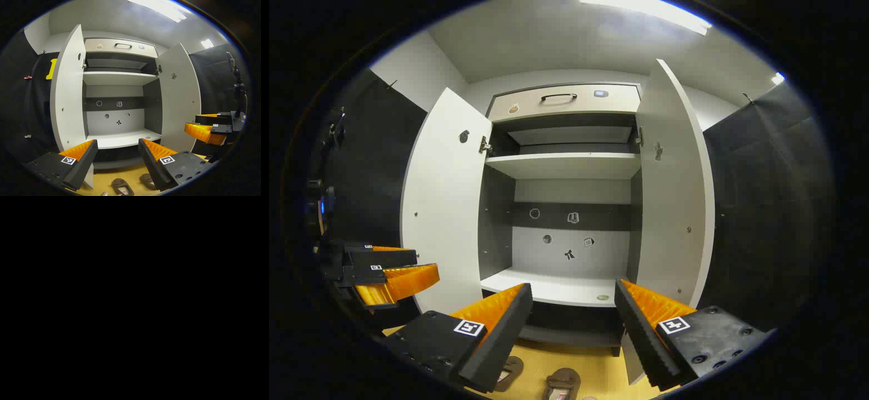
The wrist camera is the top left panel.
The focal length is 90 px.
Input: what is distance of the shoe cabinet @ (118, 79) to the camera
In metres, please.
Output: Estimated at 0.551 m.
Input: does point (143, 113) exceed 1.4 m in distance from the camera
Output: nope
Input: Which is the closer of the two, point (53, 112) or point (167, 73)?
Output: Point (53, 112) is in front.
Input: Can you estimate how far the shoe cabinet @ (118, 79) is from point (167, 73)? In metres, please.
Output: About 0.314 m.
